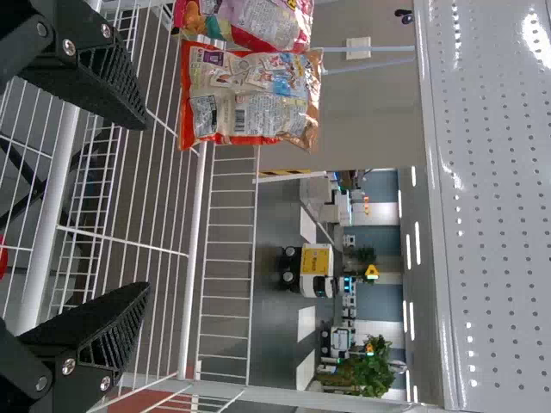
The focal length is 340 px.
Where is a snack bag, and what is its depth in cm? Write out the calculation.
Pixel: (244, 98)
Endpoints: (182, 95), (318, 98)
Apparent size = sqrt((318 - 182)**2 + (98 - 95)**2) = 136 px
True size ~ 19.9 cm
Depth = focal length * true size / apparent size = 340 * 19.9 / 136 = 49.7 cm
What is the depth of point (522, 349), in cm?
39.0
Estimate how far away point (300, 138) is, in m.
0.51
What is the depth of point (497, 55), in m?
0.48
